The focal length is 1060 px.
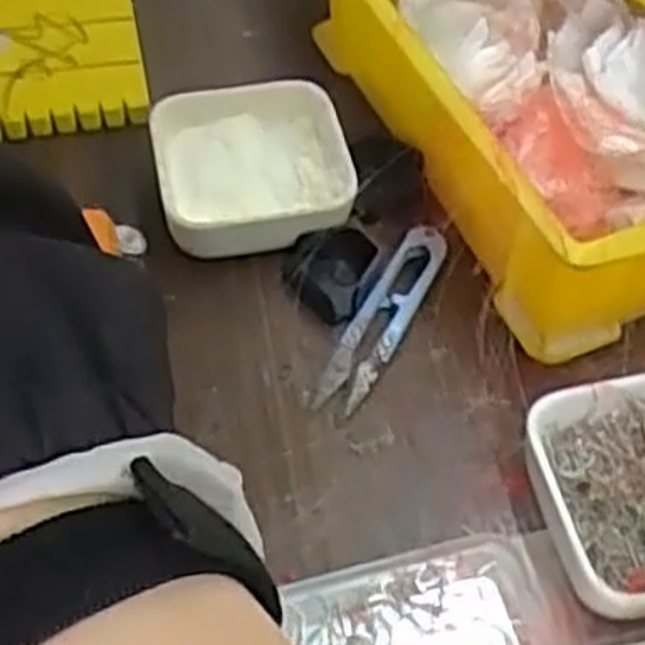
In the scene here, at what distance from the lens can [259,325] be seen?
0.441 m

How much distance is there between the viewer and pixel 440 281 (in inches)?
17.91

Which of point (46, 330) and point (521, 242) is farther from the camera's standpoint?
point (521, 242)

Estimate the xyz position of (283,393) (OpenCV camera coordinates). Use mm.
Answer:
(-16, 28, 425)

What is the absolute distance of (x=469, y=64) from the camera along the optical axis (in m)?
0.453

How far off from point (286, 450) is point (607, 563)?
12.3 centimetres

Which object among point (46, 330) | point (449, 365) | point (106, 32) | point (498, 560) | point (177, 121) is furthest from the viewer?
point (106, 32)

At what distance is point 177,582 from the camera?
197 millimetres

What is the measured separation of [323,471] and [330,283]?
0.086 metres

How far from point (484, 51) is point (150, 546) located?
32.1cm

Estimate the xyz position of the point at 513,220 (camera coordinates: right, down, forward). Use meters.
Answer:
(0.070, -0.037, 0.386)

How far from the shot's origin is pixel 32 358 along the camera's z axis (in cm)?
23.3

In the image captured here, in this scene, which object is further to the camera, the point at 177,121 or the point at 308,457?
the point at 177,121

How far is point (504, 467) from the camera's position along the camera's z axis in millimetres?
389

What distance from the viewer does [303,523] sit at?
0.391 m

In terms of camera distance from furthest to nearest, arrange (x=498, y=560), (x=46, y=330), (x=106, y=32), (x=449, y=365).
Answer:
(x=106, y=32) → (x=449, y=365) → (x=498, y=560) → (x=46, y=330)

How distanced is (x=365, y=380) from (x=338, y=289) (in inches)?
1.76

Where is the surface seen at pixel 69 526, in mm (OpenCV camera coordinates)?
(-46, 37, 200)

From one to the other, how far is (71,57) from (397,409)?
251mm

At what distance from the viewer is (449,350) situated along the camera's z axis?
1.427 feet

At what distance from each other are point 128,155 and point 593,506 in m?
0.261

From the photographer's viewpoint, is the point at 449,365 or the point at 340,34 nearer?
the point at 449,365

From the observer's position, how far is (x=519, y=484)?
39.3 centimetres
